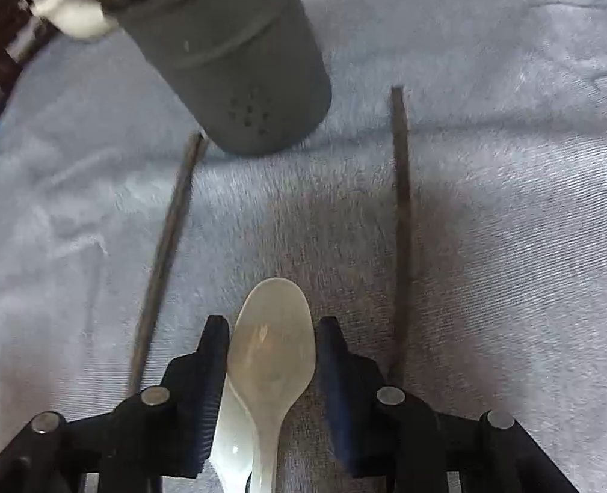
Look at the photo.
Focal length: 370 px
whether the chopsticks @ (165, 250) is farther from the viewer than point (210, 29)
yes

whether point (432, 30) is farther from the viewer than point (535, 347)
yes

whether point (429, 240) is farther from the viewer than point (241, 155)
no

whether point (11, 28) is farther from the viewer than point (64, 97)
yes

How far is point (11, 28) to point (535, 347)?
That's roughly 70.4 centimetres.

